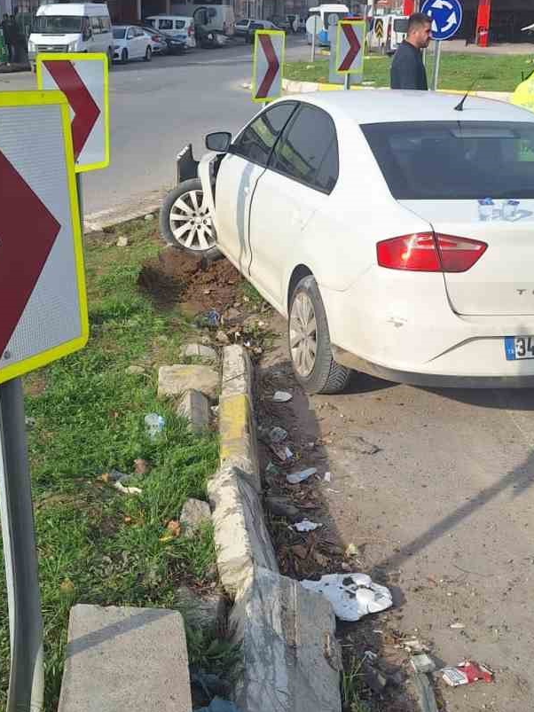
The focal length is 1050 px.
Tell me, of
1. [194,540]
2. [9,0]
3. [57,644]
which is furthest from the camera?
[9,0]

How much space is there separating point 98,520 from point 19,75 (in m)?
30.4

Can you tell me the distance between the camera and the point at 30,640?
2.72 metres

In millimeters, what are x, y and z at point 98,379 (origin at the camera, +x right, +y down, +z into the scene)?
(-906, 124, 5629)

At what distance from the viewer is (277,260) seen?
6.40 meters

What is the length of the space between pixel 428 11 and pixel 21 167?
11.5 meters

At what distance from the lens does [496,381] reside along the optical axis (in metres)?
5.14

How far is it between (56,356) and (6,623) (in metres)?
1.23

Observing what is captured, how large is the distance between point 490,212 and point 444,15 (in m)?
9.34

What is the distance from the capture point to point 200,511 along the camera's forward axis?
4116mm

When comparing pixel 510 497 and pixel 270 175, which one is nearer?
pixel 510 497

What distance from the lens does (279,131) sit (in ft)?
23.0

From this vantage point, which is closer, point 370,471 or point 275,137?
point 370,471

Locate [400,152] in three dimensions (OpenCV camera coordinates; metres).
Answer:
(0.72, -1.10, 5.66)

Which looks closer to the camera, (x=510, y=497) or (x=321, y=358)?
(x=510, y=497)

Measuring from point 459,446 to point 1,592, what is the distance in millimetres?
2684

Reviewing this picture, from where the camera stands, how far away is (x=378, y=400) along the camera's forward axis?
5947mm

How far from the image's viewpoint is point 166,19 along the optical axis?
53385 millimetres

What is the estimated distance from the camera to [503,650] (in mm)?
3670

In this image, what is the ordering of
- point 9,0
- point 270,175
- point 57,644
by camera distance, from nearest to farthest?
point 57,644, point 270,175, point 9,0

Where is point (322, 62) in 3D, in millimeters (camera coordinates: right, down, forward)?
(1954, -10377, 36935)

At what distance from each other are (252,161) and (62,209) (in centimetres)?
487

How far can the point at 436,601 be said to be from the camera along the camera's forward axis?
3969 mm
